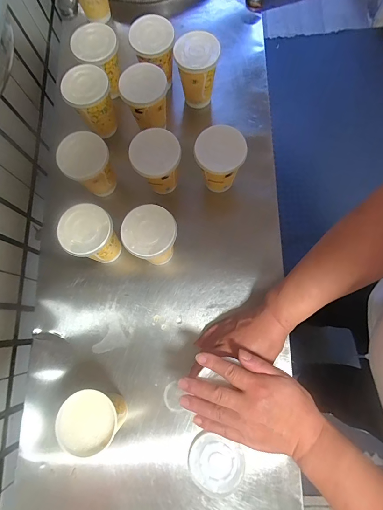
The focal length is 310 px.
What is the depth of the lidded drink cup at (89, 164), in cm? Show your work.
Edges: (91, 132), (91, 193)
Actual size ≈ 10.3 cm
Size in the image = 193 − 132 = 61 px
Distance = focal length × actual size ÷ size in the image = 310 × 10.3 ÷ 61 = 52.3 cm
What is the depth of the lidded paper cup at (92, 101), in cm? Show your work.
Edges: (65, 72), (116, 129)
Actual size ≈ 13.5 cm
Size in the image = √((116 − 65)² + (129 − 72)²) = 76 px
Distance = focal length × actual size ÷ size in the image = 310 × 13.5 ÷ 76 = 55.1 cm
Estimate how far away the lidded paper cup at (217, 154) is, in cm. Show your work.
Edges: (220, 125), (220, 192)
Actual size ≈ 11.1 cm
Size in the image = 192 − 125 = 67 px
Distance = focal length × actual size ÷ size in the image = 310 × 11.1 ÷ 67 = 51.4 cm
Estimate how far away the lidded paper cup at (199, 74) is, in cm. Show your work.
Edges: (204, 31), (189, 106)
Actual size ≈ 13.8 cm
Size in the image = √((204 − 189)² + (106 − 31)²) = 76 px
Distance = focal length × actual size ÷ size in the image = 310 × 13.8 ÷ 76 = 56.3 cm
